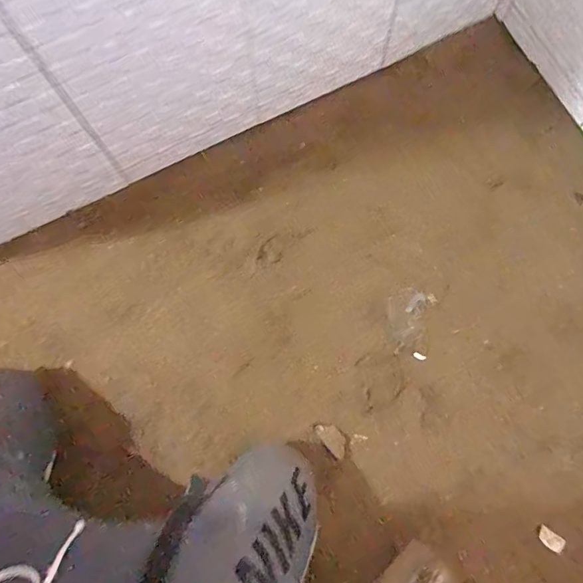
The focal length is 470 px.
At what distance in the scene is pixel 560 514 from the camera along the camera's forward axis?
721 mm

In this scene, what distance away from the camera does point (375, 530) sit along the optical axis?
709mm

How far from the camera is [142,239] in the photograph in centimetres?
84.4

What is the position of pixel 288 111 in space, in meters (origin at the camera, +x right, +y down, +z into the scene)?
(-0.004, -0.327, 0.867)

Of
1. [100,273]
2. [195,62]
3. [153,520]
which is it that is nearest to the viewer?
[153,520]

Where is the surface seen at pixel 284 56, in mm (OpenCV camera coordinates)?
(-10, -358, 732)

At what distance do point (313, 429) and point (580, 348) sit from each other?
0.456 metres

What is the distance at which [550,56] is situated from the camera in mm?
859

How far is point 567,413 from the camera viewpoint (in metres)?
0.738

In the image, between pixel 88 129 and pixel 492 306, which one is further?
pixel 492 306

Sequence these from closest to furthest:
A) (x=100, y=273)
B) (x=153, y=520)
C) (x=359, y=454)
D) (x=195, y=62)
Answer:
(x=153, y=520) < (x=195, y=62) < (x=359, y=454) < (x=100, y=273)

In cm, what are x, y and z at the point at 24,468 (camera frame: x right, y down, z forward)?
(-34.6, 23.0, 61.5)

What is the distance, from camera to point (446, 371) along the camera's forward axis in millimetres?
768

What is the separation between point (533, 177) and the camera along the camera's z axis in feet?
2.777

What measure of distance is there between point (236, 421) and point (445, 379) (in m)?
0.352

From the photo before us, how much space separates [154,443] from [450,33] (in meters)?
0.915

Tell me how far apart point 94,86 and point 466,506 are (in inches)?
31.74

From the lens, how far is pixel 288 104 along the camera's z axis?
0.851 metres

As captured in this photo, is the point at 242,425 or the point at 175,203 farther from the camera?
the point at 175,203

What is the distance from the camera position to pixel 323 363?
782 millimetres

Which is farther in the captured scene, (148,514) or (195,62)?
(195,62)

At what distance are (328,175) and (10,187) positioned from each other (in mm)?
501

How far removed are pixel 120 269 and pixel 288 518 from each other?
1.659 feet
